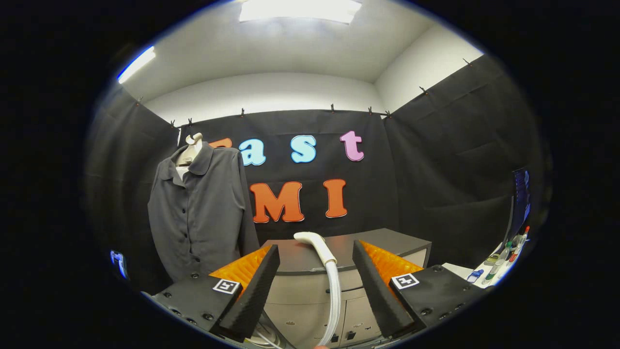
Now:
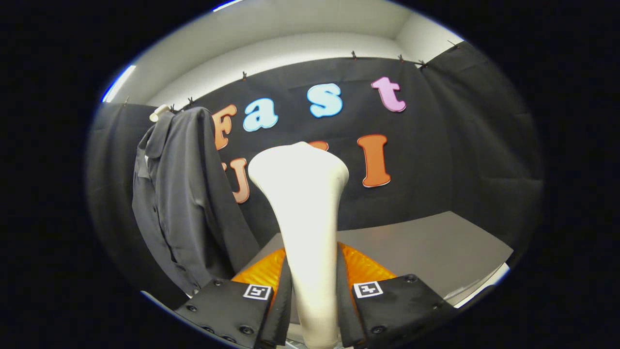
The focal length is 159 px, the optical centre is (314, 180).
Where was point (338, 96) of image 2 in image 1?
[313, 146]
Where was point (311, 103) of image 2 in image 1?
[292, 151]
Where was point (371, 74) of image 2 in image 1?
[342, 128]
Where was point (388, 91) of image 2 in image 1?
[352, 143]
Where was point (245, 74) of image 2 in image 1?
[243, 111]
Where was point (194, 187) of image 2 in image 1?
[240, 199]
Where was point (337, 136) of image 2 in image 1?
[309, 179]
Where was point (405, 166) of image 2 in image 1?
[359, 202]
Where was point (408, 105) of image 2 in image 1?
[366, 155]
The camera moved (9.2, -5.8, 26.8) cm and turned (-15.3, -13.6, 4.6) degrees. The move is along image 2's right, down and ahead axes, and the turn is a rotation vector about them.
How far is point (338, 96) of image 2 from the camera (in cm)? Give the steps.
Match in image 1: (313, 146)
Lens distortion: too large to triangulate
Depth: about 82.2 cm
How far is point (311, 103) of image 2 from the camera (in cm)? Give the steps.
Match in image 1: (292, 151)
Lens distortion: too large to triangulate
Depth: about 84.4 cm
